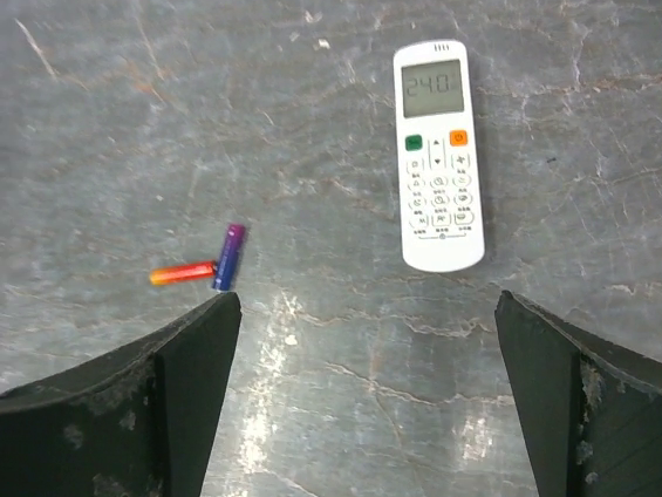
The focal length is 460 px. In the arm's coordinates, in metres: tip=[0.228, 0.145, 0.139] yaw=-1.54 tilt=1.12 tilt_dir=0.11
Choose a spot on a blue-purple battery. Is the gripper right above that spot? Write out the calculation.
Blue-purple battery: pixel (230, 256)
Spot straight below the gripper: (402, 327)
Error right in the picture: about -0.107 m
Error up in the picture: about 0.046 m
Picture right, in the arm's axes = (cos(yaw), sin(yaw)) = (cos(-1.54), sin(-1.54)) = (0.031, -1.000)
Picture up, in the arm's axes = (-sin(yaw), cos(yaw)) = (1.000, 0.031)
Move = error right * picture right + error up * picture up = -0.107 * (0.031, -1.000) + 0.046 * (1.000, 0.031) = (0.043, 0.108) m
Target = tip + move = (0.228, 0.145) + (0.043, 0.108) = (0.271, 0.253) m
Length of the move = sqrt(0.043^2 + 0.108^2) = 0.116 m
Lined up (within 0.02 m)? 0.116 >= 0.02, so no
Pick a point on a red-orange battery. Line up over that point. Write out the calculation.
Red-orange battery: pixel (183, 274)
Spot straight below the gripper: (402, 327)
Error right in the picture: about -0.137 m
Error up in the picture: about 0.035 m
Picture right, in the arm's axes = (cos(yaw), sin(yaw)) = (cos(-1.54), sin(-1.54)) = (0.031, -1.000)
Picture up, in the arm's axes = (-sin(yaw), cos(yaw)) = (1.000, 0.031)
Move = error right * picture right + error up * picture up = -0.137 * (0.031, -1.000) + 0.035 * (1.000, 0.031) = (0.031, 0.138) m
Target = tip + move = (0.228, 0.145) + (0.031, 0.138) = (0.259, 0.283) m
Length of the move = sqrt(0.031^2 + 0.138^2) = 0.141 m
Lined up before the move (within 0.02 m)? 0.141 >= 0.02, so no
